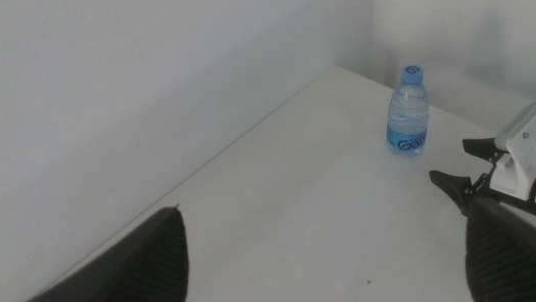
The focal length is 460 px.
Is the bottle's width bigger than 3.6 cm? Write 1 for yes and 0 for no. 1
